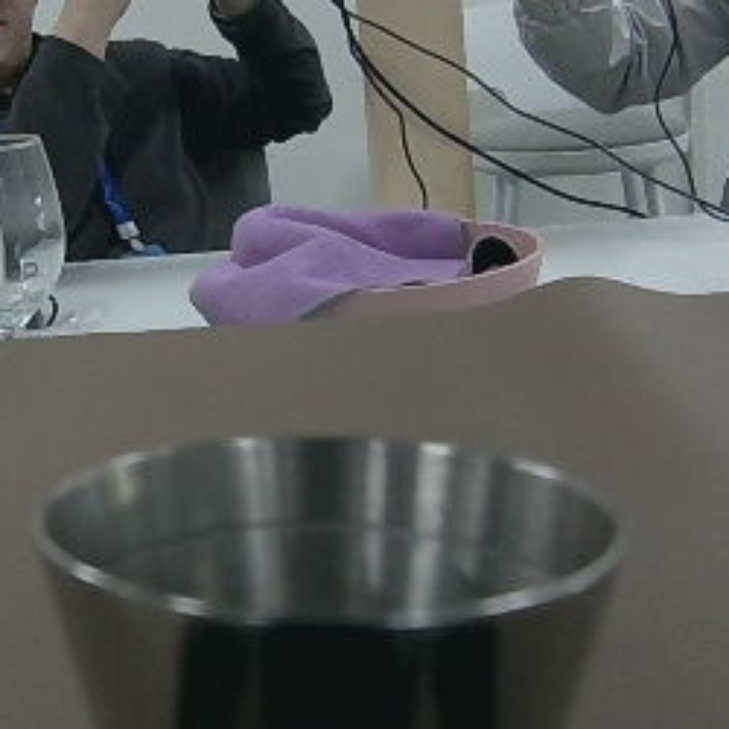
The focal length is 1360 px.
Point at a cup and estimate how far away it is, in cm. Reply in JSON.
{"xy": [330, 634], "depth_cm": 18.2}
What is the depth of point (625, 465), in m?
0.448
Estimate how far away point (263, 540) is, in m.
0.273
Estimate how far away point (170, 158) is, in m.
1.516
